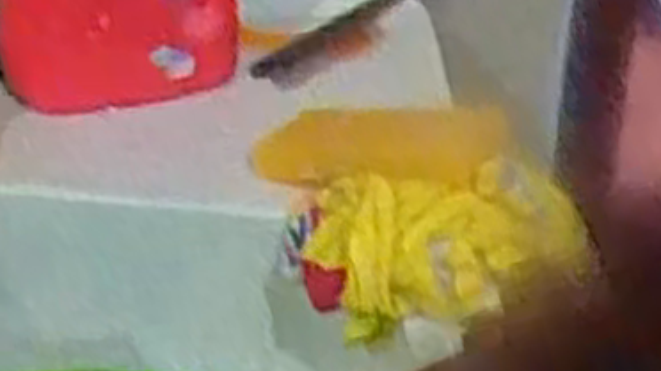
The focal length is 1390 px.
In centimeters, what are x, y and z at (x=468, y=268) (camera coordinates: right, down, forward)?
(7.4, 4.5, 74.4)

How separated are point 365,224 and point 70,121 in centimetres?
22.8

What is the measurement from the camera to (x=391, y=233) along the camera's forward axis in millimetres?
737

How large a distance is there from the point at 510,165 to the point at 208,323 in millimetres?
207

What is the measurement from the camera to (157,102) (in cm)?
90.6

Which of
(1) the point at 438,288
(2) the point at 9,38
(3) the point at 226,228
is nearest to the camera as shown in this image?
(1) the point at 438,288

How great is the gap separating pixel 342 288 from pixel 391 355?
0.397 feet

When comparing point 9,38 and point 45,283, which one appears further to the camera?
point 9,38

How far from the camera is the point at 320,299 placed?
759 millimetres

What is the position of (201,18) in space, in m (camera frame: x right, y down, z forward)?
(-0.080, -0.105, 0.895)

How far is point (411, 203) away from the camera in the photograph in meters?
0.743

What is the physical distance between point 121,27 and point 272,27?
0.116 metres

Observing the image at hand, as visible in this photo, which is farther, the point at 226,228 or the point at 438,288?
the point at 226,228

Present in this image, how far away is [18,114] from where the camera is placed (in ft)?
2.844

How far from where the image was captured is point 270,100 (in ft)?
3.052

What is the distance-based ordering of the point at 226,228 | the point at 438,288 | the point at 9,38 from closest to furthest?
the point at 438,288
the point at 226,228
the point at 9,38

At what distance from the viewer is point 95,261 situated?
82.2 centimetres

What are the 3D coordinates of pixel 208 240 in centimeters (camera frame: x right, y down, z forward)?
(-7.0, 3.2, 81.7)

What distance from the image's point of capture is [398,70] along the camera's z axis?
3.343 feet

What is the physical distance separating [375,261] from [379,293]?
1.7 cm

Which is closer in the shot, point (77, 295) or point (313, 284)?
point (313, 284)

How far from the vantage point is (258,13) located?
931 mm

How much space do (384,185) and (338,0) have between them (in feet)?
0.869
